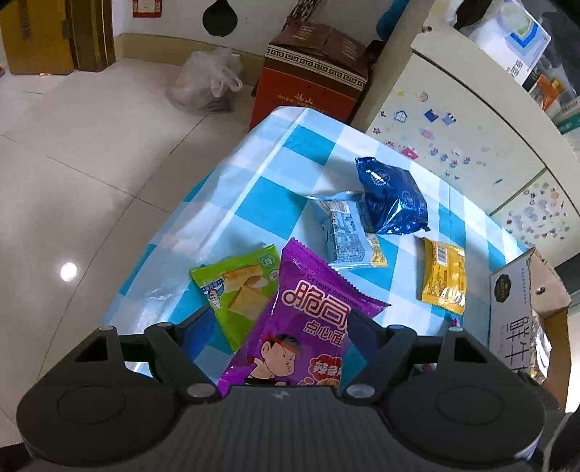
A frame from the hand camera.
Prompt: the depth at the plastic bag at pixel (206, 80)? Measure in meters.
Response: 0.565 m

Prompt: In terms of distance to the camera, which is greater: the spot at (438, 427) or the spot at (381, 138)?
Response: the spot at (381, 138)

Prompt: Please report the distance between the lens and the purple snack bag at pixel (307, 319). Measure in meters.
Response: 0.167 m

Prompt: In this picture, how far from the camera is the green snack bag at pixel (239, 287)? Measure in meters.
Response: 0.199 m

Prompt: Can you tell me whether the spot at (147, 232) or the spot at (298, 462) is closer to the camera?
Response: the spot at (298, 462)

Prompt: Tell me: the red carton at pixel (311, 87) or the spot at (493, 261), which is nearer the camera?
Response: the spot at (493, 261)

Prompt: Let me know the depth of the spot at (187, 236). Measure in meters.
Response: 0.220 m

